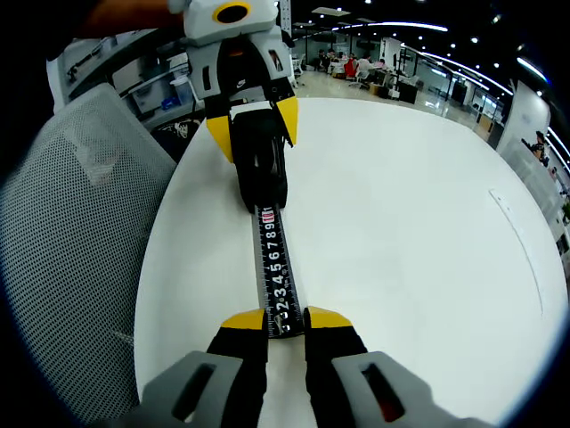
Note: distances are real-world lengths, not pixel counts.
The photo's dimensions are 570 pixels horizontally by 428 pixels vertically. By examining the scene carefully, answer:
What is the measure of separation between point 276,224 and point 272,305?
69 mm

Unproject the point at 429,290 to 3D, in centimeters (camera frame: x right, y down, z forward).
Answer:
(12.6, 6.2, 12.5)

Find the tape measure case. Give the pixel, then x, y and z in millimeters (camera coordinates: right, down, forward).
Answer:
[260, 152], at (-23, -57, 148)

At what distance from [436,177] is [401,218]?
14.4 centimetres

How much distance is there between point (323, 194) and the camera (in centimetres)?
20.1

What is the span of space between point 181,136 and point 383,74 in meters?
4.578

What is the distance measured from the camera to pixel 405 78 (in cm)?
294.1

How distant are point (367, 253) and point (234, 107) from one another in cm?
49.3

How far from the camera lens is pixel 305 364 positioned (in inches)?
3.93

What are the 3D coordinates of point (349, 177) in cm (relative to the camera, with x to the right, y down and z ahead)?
(7.5, -5.3, 21.9)

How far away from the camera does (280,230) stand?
157 mm

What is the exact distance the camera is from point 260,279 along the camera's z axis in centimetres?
14.2

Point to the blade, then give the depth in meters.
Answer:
[272,259], 0.139 meters

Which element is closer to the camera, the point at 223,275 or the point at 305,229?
the point at 223,275

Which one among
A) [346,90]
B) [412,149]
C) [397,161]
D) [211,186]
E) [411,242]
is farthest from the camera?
[346,90]

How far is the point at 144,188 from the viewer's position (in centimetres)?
20.3

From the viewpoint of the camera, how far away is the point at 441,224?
17.0 centimetres

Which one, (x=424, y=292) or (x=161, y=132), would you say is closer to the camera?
(x=424, y=292)

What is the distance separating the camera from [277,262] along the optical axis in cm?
13.7
